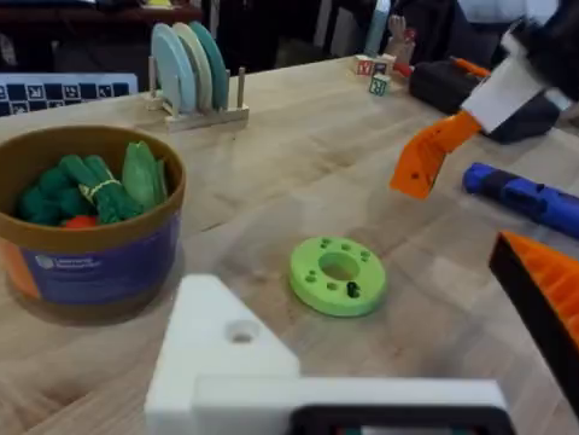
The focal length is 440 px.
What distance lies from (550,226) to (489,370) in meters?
0.274

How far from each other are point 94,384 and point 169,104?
43.4 cm

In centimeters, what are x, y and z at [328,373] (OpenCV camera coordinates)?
(2.9, 11.7, 32.8)

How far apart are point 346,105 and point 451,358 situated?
513 millimetres

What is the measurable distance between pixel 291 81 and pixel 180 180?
52.9 centimetres

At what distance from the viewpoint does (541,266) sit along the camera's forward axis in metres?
0.149

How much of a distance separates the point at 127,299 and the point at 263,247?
0.147 metres

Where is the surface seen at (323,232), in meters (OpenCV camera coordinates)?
(0.037, 0.016, 0.467)

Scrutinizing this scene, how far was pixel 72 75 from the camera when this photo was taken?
1428mm

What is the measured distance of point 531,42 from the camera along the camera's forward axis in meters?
0.310

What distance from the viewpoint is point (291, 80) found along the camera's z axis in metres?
0.821

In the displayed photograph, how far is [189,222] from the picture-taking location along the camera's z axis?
0.444 metres

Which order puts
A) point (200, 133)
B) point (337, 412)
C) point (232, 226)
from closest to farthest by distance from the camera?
point (337, 412)
point (232, 226)
point (200, 133)

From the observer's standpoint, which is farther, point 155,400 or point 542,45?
point 542,45

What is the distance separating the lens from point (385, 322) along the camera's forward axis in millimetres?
380

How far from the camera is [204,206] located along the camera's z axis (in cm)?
47.0

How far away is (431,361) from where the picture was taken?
35.3 centimetres

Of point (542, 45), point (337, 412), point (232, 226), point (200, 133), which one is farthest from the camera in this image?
point (200, 133)

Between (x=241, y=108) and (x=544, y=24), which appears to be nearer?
(x=544, y=24)

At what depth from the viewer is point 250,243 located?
0.433m

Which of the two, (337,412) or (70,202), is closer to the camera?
(337,412)

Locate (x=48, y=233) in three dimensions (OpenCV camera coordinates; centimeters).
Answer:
(-14.3, 1.0, 26.3)

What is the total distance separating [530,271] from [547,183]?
0.589 metres
